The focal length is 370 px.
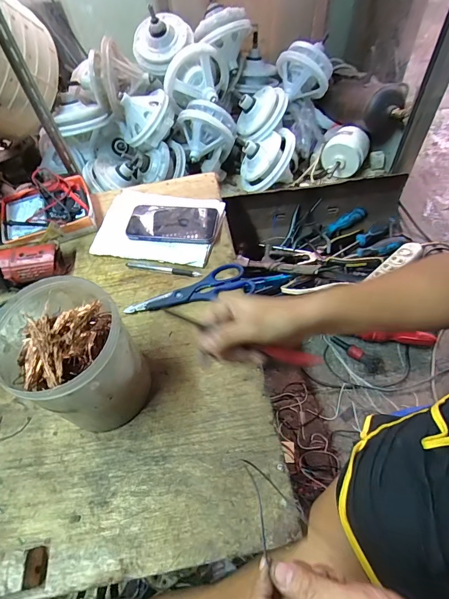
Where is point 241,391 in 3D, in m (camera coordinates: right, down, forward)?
(0.024, 0.129, 0.513)

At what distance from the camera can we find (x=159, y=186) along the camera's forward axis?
2.447ft

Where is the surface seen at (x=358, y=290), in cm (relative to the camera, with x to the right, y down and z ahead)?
(14.4, -1.0, 39.3)

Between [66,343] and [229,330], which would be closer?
[229,330]

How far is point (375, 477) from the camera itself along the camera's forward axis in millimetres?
455

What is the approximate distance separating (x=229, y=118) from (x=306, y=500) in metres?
0.845

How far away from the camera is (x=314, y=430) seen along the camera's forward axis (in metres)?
0.779

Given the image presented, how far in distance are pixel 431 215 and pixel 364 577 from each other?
0.980 metres

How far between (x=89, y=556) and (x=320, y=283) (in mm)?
655

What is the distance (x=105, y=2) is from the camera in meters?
0.941

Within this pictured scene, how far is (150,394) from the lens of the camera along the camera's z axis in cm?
51.6

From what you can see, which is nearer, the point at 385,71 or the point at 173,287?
the point at 173,287

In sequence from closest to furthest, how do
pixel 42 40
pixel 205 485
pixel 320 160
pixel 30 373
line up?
1. pixel 30 373
2. pixel 205 485
3. pixel 42 40
4. pixel 320 160

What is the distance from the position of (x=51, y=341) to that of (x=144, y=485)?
214mm

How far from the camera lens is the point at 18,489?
1.529ft

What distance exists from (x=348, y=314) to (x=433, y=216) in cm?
88.2

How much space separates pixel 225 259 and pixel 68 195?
333mm

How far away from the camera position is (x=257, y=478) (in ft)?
1.497

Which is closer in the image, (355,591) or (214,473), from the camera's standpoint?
(355,591)

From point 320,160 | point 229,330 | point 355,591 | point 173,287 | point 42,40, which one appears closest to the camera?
point 355,591

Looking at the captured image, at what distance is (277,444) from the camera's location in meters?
0.470

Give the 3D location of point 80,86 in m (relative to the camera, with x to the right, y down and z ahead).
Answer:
(-0.338, -0.501, 0.862)

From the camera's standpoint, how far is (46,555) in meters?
0.424
